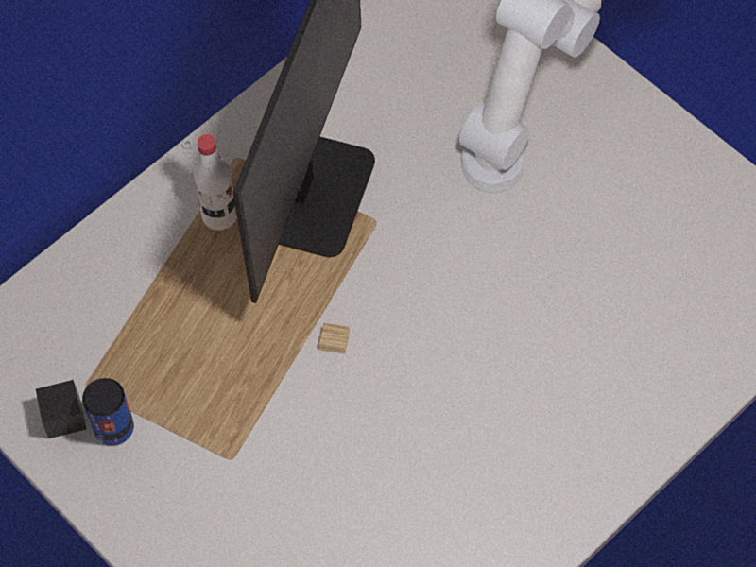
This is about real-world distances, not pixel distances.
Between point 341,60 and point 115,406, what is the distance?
70.1 cm

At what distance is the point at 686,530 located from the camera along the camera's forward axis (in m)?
3.96

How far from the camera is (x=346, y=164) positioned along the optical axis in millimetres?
3383

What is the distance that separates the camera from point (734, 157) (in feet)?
11.11

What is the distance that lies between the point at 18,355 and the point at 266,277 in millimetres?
427

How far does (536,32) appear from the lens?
3.09 metres

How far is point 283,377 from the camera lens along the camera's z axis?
320.8 cm

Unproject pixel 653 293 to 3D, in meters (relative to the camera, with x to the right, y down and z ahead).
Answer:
(0.454, 0.016, 3.268)

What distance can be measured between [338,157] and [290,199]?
0.23 metres

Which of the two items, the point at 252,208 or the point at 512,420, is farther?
the point at 512,420

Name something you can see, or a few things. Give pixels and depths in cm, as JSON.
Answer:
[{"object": "block", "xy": [334, 338], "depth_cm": 321.2}, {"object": "bottle", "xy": [214, 185], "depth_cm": 321.5}]

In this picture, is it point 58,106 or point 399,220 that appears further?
point 58,106

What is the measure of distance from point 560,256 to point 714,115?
4.091 ft

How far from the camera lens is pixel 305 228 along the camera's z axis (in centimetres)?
332.6

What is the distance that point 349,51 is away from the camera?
3339mm

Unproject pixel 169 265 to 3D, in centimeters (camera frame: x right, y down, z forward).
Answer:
(-34.8, -3.1, 331.0)

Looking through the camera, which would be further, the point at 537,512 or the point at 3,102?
the point at 3,102

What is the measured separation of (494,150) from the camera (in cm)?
326.6
